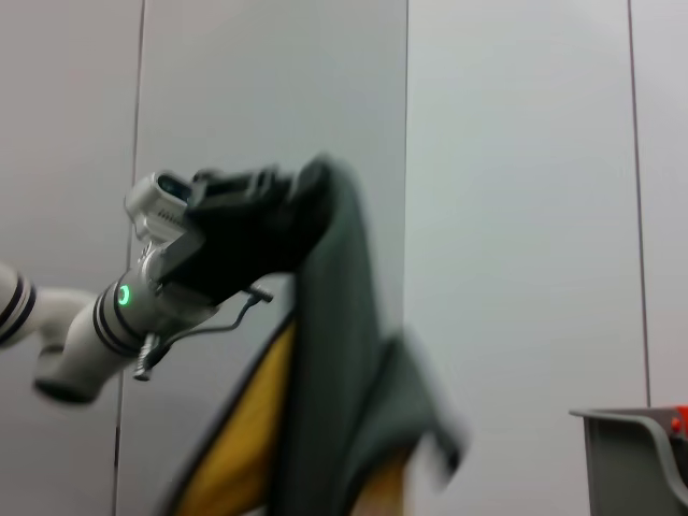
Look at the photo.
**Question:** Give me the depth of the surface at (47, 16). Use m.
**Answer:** 0.715 metres.

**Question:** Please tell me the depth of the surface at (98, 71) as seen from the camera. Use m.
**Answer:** 0.738 metres.

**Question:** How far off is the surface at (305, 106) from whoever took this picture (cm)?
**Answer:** 87.6 centimetres.

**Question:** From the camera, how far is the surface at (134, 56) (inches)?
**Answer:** 30.0 inches.

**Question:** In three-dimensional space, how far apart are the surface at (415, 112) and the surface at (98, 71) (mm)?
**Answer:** 434 millimetres.

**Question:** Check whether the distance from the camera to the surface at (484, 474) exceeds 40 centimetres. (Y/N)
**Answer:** Y.

